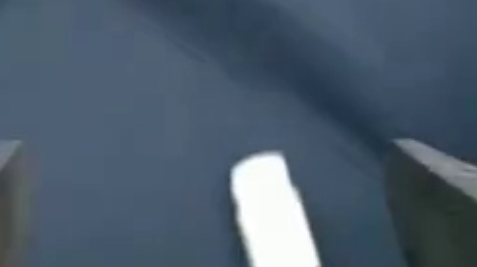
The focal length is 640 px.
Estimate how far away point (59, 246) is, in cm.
37.2
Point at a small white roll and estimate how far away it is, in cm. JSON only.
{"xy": [275, 225], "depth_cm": 39.4}
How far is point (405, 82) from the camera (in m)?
0.366
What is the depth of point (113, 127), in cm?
41.1
